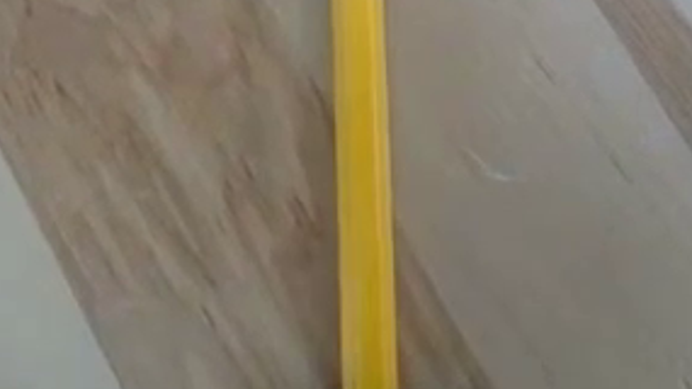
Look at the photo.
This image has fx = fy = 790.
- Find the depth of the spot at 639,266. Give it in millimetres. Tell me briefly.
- From the viewpoint of this photo, the spot at 639,266 is 99 millimetres away.
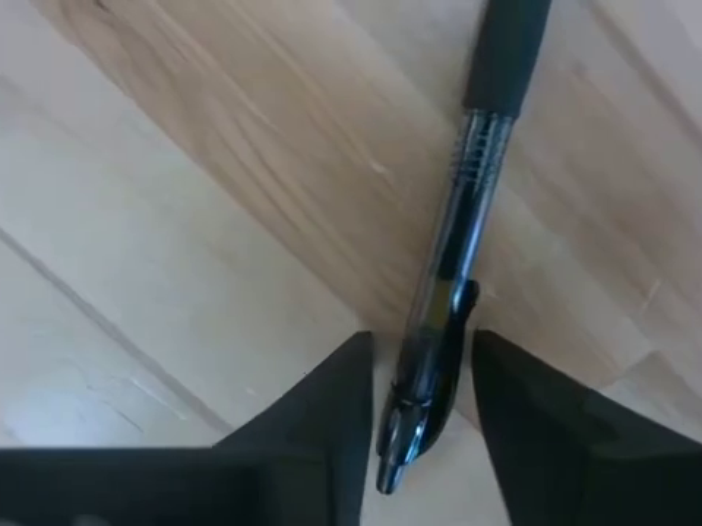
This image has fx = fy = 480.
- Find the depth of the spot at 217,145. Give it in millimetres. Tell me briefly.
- From the viewpoint of this photo, the spot at 217,145 is 88 millimetres away.
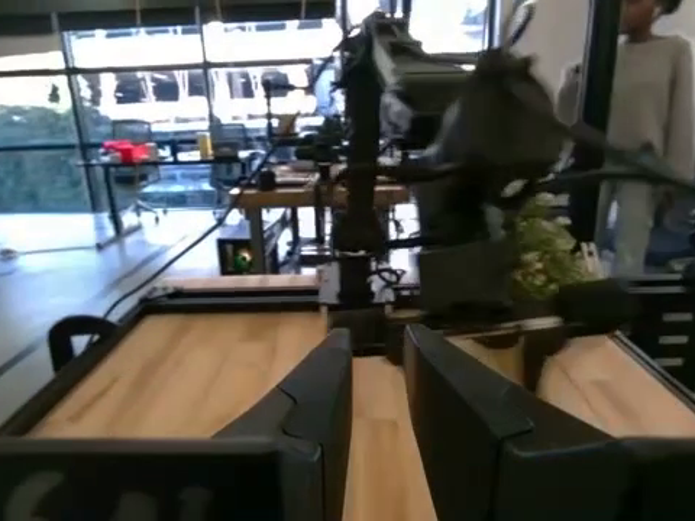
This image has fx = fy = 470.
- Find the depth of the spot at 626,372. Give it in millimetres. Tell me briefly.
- From the viewpoint of this photo, the spot at 626,372 is 600 millimetres away.
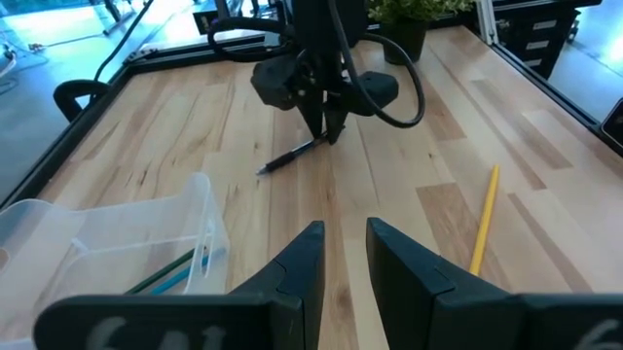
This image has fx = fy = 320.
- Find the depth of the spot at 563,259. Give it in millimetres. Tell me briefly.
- From the viewpoint of this photo, the spot at 563,259 is 273 millimetres away.
